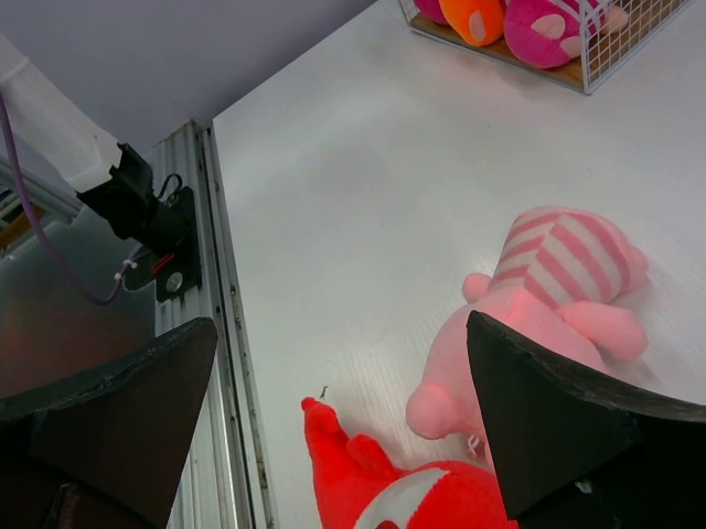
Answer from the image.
How much reach is still needed along the approach axis to get level with the pink striped animal at pixel (567, 261)? 105 mm
Left or right of the claw is the pink striped animal at pixel (567, 261)? right
